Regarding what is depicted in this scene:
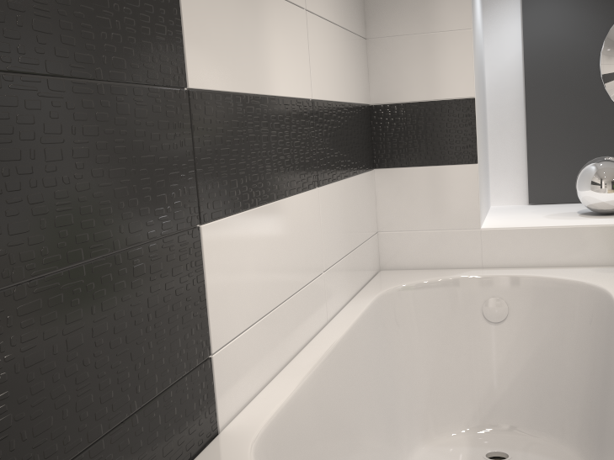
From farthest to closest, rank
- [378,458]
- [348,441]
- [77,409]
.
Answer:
[378,458] > [348,441] > [77,409]

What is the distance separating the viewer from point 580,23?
3680 millimetres

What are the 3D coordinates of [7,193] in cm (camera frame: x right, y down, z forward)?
(-39, -5, 101)

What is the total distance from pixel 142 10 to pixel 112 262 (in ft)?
1.53

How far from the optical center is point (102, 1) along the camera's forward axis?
1237 mm

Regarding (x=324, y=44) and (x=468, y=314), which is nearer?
(x=324, y=44)

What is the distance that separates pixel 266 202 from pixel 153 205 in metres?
0.60

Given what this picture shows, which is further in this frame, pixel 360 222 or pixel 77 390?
pixel 360 222

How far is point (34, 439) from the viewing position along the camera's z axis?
1046mm

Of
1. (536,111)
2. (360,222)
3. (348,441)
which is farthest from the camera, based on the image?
(536,111)

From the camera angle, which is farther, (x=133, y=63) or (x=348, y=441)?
(x=348, y=441)

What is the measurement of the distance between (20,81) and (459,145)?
2349 millimetres

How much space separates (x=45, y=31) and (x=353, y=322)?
1.58 meters

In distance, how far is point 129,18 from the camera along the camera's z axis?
1.32 metres

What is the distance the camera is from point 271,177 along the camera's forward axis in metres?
1.99

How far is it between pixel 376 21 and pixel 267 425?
204cm

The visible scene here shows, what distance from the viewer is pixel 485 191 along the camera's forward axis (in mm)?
3555

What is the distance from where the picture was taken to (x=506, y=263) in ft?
10.3

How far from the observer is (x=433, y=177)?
10.5ft

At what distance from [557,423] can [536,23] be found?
2.01 meters

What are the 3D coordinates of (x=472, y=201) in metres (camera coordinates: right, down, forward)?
(0.71, -0.12, 3.16)

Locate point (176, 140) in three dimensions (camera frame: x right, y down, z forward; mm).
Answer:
(-254, -176, 1474)

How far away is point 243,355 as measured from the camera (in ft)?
5.81
